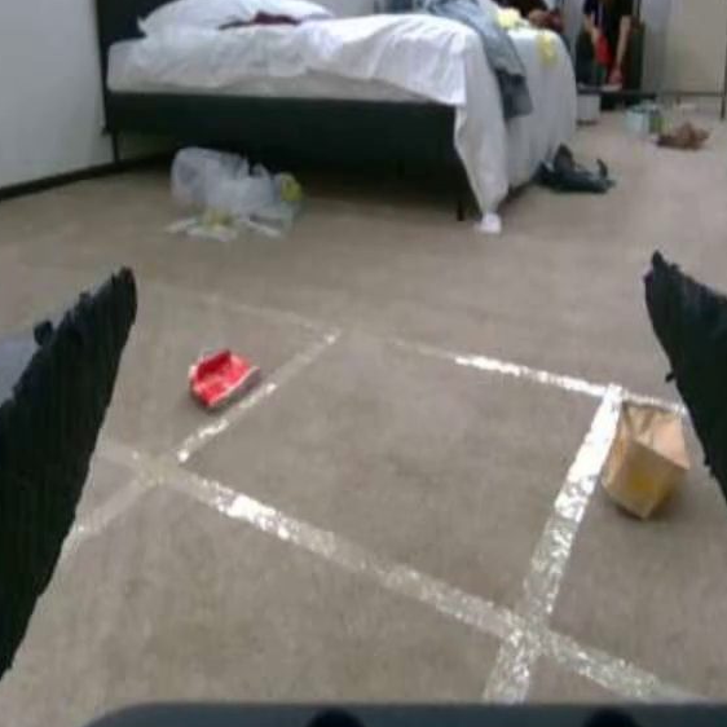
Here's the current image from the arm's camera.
the crushed red can seen at (x=224, y=375) distance from the brown paper bag seen at (x=647, y=466): 29.9 inches
closest to lens, the crushed red can seen at (x=224, y=375) or the brown paper bag seen at (x=647, y=466): the brown paper bag
object length the brown paper bag seen at (x=647, y=466): 6.4 inches
